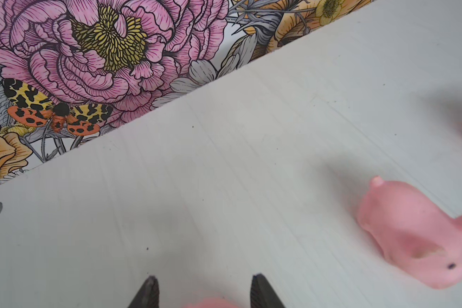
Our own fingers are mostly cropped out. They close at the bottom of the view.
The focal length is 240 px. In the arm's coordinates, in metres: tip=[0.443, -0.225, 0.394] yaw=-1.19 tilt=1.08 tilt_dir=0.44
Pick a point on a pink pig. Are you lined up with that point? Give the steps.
Pink pig: at (424, 239)
Spot straight below the gripper: (207, 297)
Offset right in the image ≈ 0.095 m
Offset up in the image ≈ 0.018 m
Image right, in the arm's axes = (cos(yaw), sin(yaw)) = (cos(-1.19), sin(-1.19)) = (0.372, -0.928)
Image up, in the arm's axes = (-sin(yaw), cos(yaw)) = (0.928, 0.372)
Move = offset right × image right + offset up × image up = 0.095 × (0.372, -0.928) + 0.018 × (0.928, 0.372) = (0.052, -0.081) m
New position = tip + move = (0.443, -0.225) + (0.052, -0.081) = (0.495, -0.306) m
Distance to move = √(0.052² + (-0.081)²) = 0.096 m
Lined up (within 0.02 m)? 0.096 ≥ 0.02, so no
